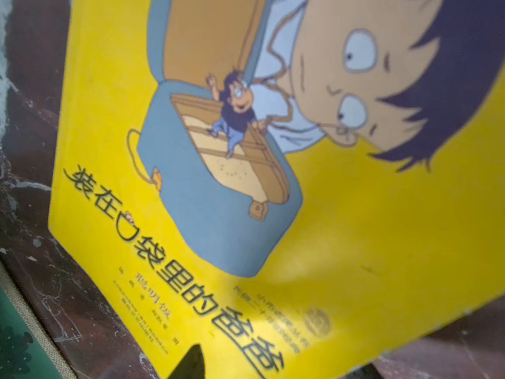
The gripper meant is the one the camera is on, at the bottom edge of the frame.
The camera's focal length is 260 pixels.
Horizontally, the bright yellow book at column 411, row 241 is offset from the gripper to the right.
